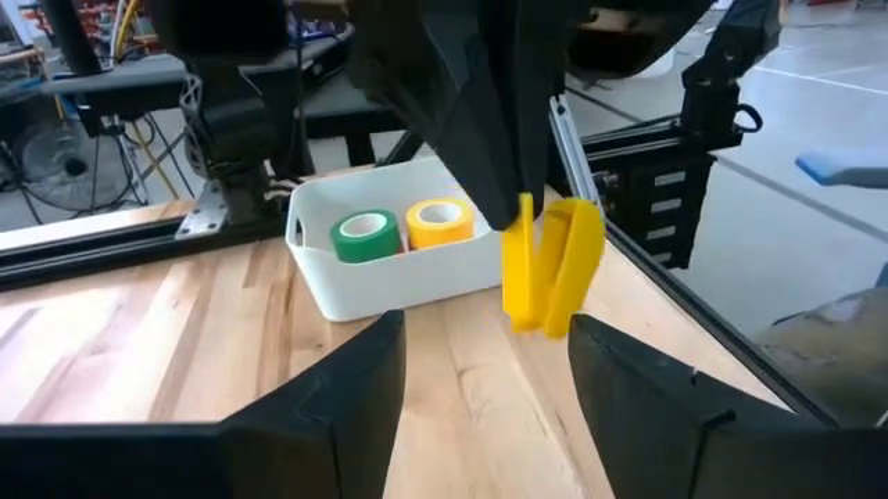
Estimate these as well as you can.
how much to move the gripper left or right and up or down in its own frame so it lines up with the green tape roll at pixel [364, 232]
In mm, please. 88 millimeters left / 67 millimeters down.
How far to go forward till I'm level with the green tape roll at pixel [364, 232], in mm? 298 millimeters.
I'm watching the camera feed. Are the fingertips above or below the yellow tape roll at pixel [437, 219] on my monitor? Below.
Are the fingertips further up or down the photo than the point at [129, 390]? Up.
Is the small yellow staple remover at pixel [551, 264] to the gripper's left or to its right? Right.
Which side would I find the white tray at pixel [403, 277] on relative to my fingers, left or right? Left.
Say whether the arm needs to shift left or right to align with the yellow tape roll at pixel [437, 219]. Left.
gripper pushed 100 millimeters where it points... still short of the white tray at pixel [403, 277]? Yes.
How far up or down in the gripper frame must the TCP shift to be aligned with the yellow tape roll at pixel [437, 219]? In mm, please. 59 millimeters down.
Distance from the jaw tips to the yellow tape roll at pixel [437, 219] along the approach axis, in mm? 313 millimeters.
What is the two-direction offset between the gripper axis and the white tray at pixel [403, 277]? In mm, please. 48 millimeters left / 89 millimeters down.
